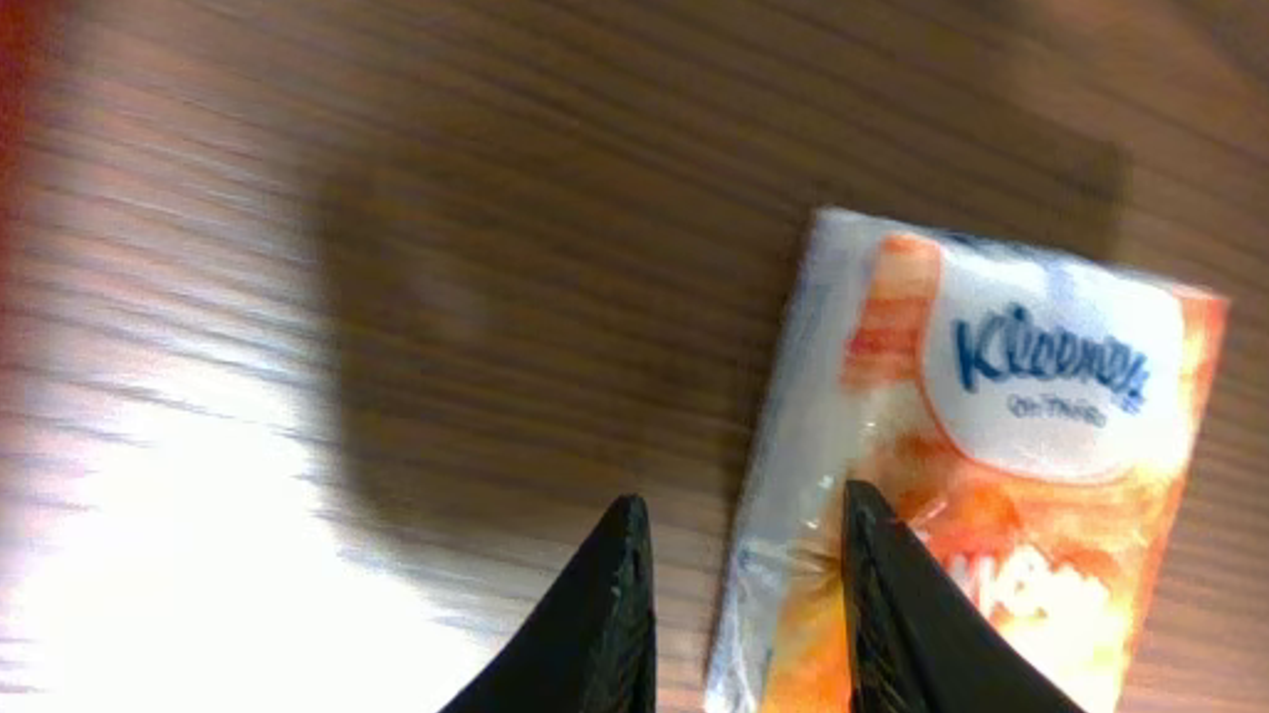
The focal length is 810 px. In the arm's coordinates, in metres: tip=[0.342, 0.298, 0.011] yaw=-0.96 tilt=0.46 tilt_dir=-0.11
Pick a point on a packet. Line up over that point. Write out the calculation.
Packet: pixel (993, 377)
Where the gripper would land: (688, 503)
Offset right in the picture ~ 0.039 m
Offset up in the picture ~ 0.019 m
Picture right, in the arm's axes = (cos(yaw), sin(yaw)) = (cos(-0.96), sin(-0.96)) = (0.574, -0.819)
Picture up, in the arm's axes = (-sin(yaw), cos(yaw)) = (0.819, 0.574)
Move = offset right * picture right + offset up * picture up = 0.039 * (0.574, -0.819) + 0.019 * (0.819, 0.574) = (0.038, -0.021) m
Goal = tip + move = (0.342, 0.298) + (0.038, -0.021) = (0.380, 0.277) m
Distance to move = sqrt(0.038**2 + (-0.021)**2) = 0.043 m
Already lined up (within 0.02 m)? 0.043 >= 0.02, so no
